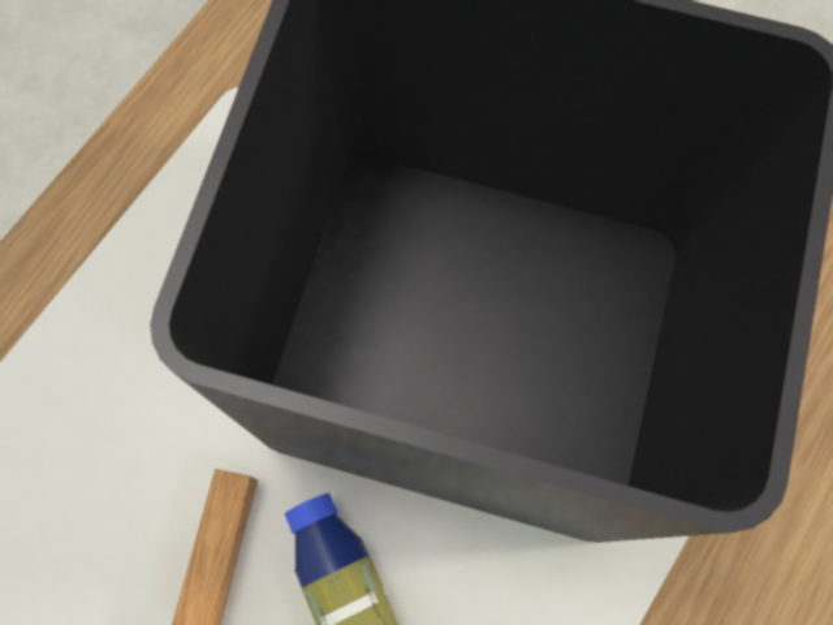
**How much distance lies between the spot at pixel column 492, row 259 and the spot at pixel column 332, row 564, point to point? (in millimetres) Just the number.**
225

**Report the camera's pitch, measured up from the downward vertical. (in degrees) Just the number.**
16

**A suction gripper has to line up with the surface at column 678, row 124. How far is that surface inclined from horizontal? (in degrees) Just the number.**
90

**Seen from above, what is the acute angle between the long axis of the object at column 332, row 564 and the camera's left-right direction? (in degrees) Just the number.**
65

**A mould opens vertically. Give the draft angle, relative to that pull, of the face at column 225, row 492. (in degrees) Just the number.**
90

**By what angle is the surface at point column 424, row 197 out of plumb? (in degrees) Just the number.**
90

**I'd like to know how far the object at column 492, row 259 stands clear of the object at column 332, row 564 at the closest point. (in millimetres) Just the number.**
16

